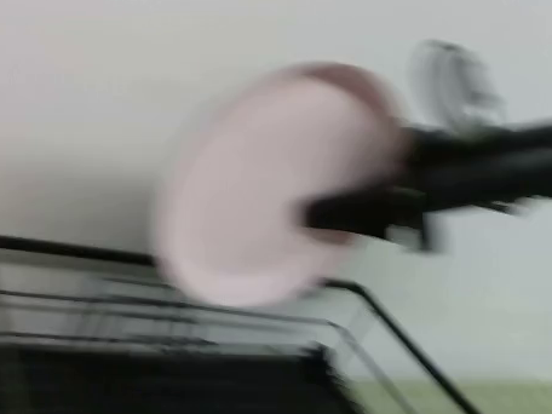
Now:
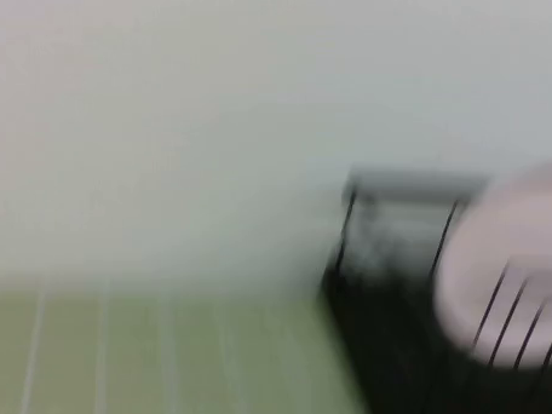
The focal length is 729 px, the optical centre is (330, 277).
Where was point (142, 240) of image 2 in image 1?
out of view
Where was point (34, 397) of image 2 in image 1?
out of view
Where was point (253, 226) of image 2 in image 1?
out of view
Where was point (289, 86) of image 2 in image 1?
out of view
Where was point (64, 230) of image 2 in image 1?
out of view
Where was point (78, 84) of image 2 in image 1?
out of view
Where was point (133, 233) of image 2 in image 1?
out of view
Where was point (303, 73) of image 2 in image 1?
out of view
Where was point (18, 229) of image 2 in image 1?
out of view
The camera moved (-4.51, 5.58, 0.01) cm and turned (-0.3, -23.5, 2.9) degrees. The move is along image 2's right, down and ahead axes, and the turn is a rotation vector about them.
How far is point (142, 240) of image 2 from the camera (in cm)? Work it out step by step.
Match in image 1: out of view, so can't triangulate
Estimated depth: about 67.8 cm
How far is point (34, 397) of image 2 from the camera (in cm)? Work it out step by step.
Match in image 1: out of view, so can't triangulate
Estimated depth: about 53.9 cm
